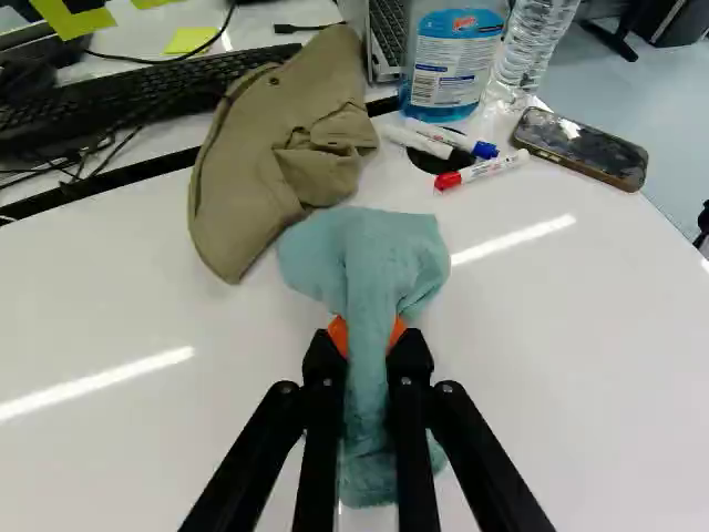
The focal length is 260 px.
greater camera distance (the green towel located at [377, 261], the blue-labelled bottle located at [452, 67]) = blue-labelled bottle
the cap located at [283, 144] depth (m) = 0.30
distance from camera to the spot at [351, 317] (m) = 0.13
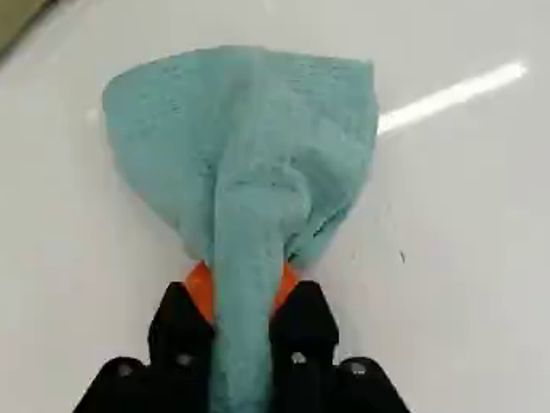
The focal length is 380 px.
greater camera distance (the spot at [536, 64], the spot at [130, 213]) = spot at [536, 64]
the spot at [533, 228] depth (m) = 0.23
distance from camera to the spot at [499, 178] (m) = 0.24
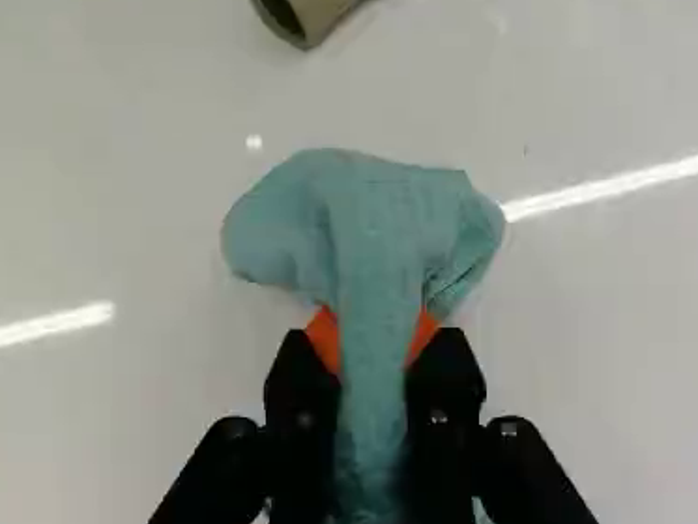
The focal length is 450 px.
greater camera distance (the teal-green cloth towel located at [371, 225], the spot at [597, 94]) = spot at [597, 94]
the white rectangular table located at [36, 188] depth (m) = 0.32
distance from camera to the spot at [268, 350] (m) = 0.27
